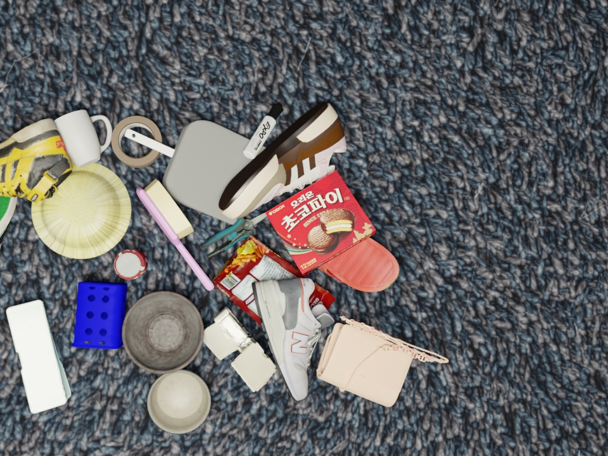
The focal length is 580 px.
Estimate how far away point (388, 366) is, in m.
0.977
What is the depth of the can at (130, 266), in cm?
105.4
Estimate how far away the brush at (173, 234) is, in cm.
106.6
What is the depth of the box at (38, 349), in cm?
105.9
